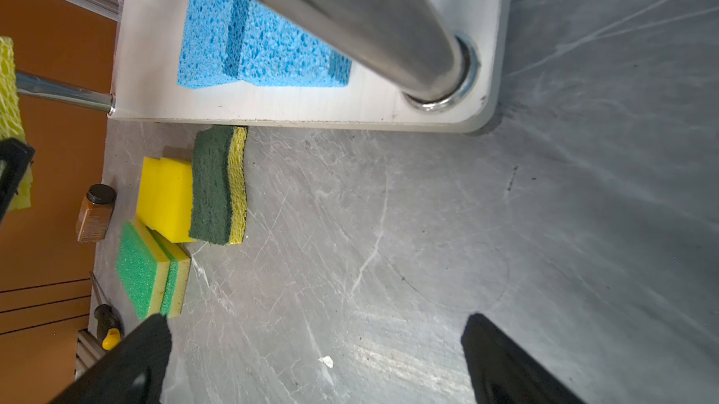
(1) After rotating the photo 90 degrees clockwise, is the small brown bottle located at <97, 202> lower or higher than the blue sponge?
Solution: higher
(2) To close the gap between the blue sponge and the small brown bottle located at <97, 202> by moving only the blue sponge, which way should the arm slide it in the image, left or right?
Solution: left
